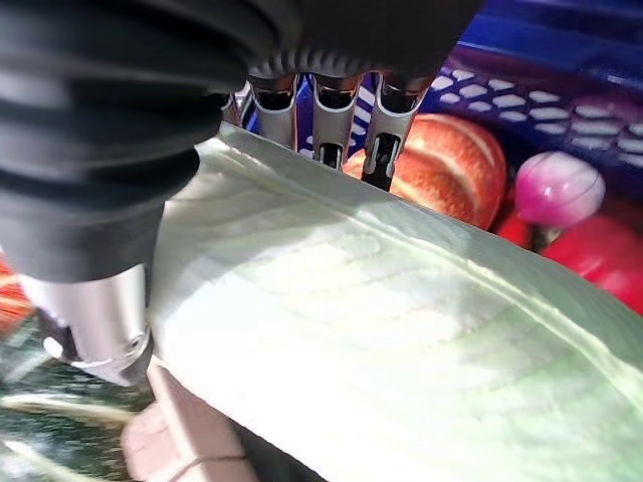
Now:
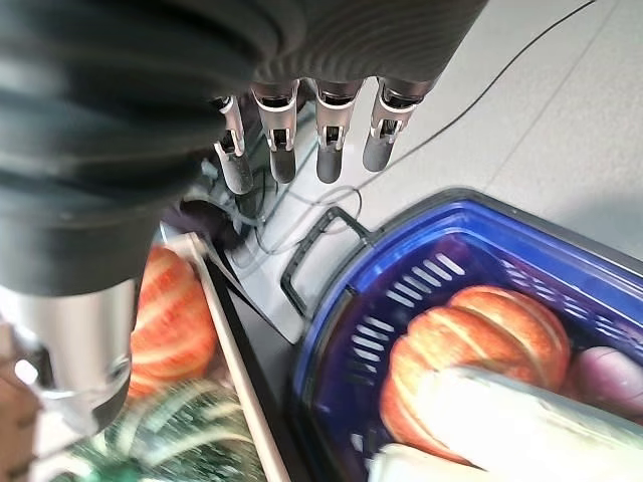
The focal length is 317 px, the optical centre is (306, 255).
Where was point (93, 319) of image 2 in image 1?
on the gripper
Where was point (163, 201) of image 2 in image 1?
on the gripper
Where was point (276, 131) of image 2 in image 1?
moved
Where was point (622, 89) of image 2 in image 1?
out of view
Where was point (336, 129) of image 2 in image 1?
moved
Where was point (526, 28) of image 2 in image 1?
out of view
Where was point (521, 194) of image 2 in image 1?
hidden
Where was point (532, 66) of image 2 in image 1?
out of view
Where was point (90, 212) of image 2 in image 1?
on the gripper
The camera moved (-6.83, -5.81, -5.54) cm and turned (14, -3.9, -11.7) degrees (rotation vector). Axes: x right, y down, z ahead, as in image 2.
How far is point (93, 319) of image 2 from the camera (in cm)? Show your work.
In image 1: it moves with the camera, so can't triangulate
Estimated depth ≈ 6.0 cm
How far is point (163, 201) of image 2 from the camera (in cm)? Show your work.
In image 1: it moves with the camera, so can't triangulate
Estimated depth ≈ 5.6 cm
